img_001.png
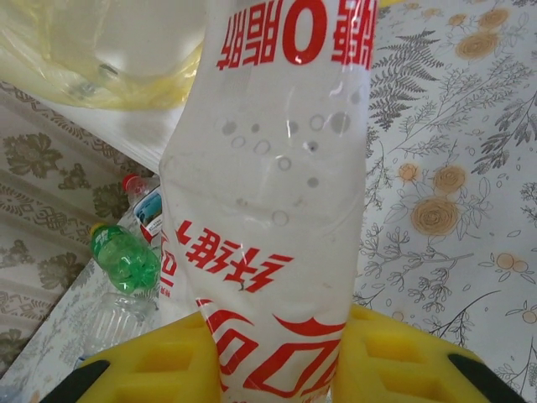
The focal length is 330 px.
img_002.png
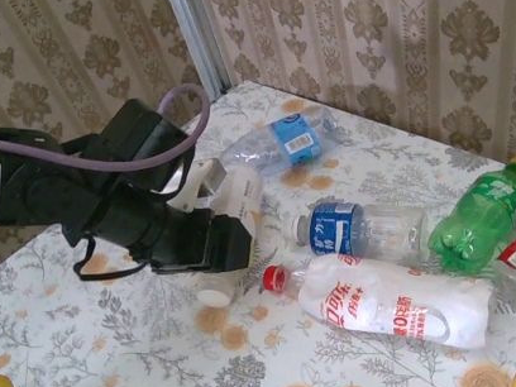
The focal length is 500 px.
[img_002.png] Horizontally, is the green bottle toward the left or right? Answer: right
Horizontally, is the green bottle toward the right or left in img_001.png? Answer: left
